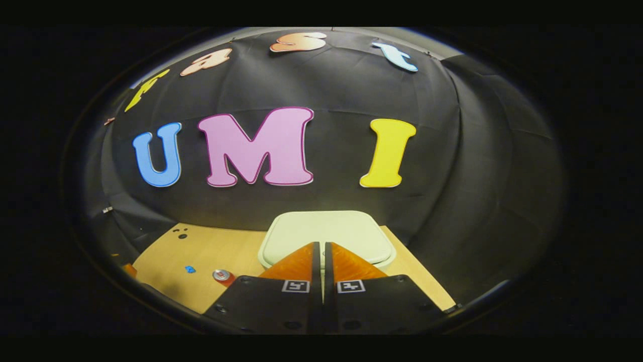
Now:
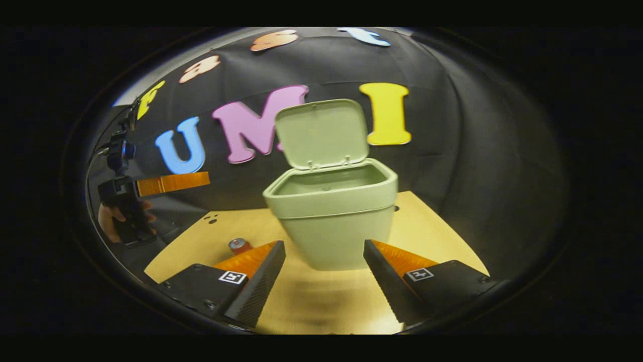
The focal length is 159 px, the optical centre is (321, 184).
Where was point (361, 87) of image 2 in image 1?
[372, 123]
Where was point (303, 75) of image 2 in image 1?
[314, 95]
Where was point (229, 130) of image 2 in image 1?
[213, 149]
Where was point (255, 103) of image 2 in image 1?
[251, 121]
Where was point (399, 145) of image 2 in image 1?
[388, 187]
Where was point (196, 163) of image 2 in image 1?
[170, 177]
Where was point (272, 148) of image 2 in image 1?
[258, 177]
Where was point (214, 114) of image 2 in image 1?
[200, 125]
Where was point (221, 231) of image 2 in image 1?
[193, 250]
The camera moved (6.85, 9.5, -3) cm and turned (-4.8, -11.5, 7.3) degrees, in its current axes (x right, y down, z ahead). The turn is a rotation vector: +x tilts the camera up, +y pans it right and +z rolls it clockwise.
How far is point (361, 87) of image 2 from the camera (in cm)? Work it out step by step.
In image 1: (372, 123)
Lens distortion: too large to triangulate
Depth by eye ≈ 41.8 cm
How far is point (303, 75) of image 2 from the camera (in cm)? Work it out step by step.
In image 1: (314, 95)
Lens distortion: too large to triangulate
Depth by eye ≈ 40.2 cm
